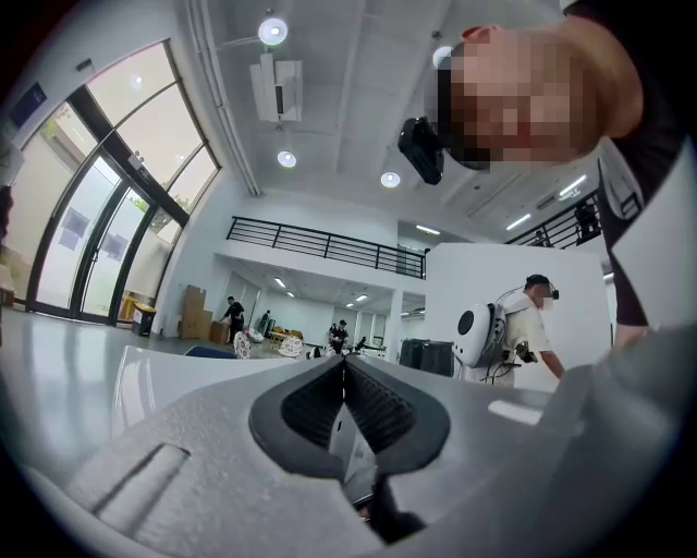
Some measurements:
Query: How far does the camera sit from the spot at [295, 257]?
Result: About 420 centimeters from the camera.
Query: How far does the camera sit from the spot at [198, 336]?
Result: About 324 centimeters from the camera.
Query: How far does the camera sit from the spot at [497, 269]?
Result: About 273 centimeters from the camera.
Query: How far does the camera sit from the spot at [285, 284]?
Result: About 545 centimeters from the camera.
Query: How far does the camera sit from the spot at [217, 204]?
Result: About 341 centimeters from the camera.
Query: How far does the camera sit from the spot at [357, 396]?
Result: About 9 centimeters from the camera.
